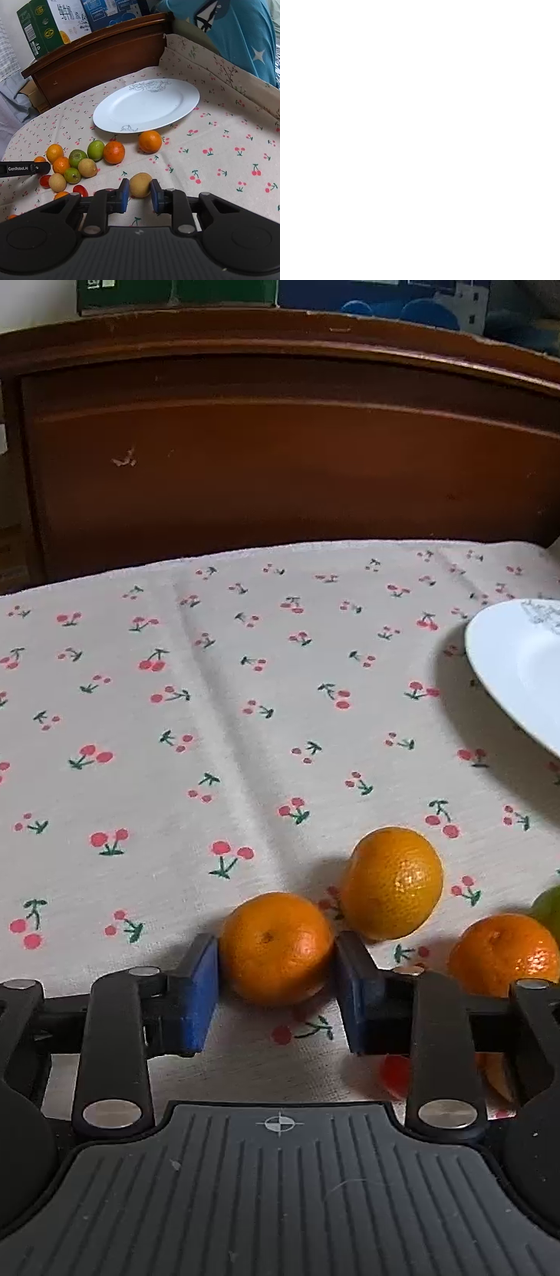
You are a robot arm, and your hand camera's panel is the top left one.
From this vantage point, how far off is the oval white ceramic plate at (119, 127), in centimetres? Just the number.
24.7
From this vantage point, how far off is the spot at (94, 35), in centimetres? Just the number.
35.5
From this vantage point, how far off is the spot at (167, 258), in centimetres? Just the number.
4.1
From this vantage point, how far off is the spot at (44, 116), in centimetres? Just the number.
43.2
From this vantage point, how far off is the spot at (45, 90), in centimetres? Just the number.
45.0
